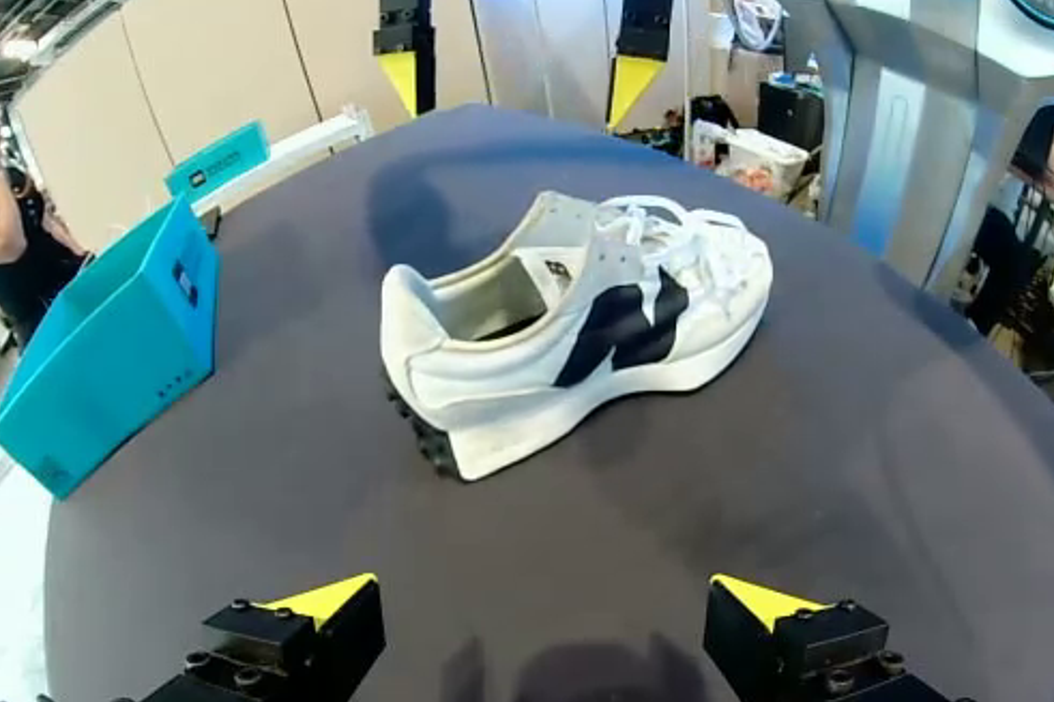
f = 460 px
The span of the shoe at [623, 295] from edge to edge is 5.0 in.
